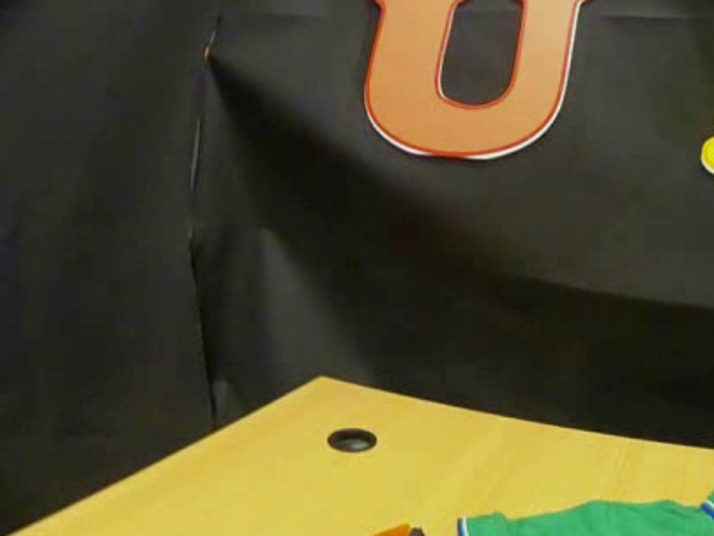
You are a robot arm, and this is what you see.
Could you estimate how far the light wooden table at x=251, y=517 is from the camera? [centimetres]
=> 45.2 cm
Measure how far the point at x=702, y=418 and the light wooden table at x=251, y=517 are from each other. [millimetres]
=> 484 mm
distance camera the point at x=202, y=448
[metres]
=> 0.566 m
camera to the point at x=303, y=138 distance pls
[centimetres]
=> 75.5 cm
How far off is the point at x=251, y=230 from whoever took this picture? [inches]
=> 33.6 in
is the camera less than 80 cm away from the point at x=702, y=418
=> Yes
